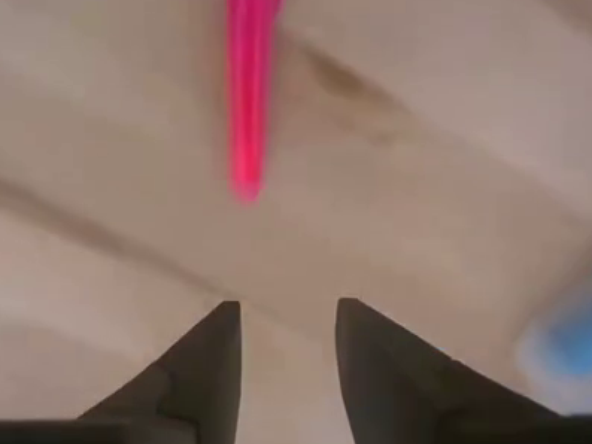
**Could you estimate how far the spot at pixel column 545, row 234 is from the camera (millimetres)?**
186 mm

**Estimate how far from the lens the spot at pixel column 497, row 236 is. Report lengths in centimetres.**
18.4 cm

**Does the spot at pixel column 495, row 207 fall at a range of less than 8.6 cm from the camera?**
No

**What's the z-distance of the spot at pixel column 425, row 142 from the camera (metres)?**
0.163 m

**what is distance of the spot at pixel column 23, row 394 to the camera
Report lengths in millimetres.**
197 mm

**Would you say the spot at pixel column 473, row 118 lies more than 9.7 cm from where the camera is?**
Yes

